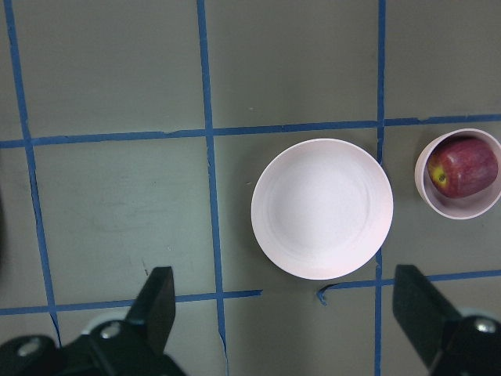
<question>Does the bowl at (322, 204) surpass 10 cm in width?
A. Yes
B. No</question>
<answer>A</answer>
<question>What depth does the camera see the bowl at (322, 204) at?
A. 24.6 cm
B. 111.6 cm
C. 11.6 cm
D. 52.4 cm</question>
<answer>D</answer>
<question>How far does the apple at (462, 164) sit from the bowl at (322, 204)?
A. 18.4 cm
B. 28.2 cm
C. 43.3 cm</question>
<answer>A</answer>
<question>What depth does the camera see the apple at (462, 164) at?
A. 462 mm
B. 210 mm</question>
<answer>A</answer>
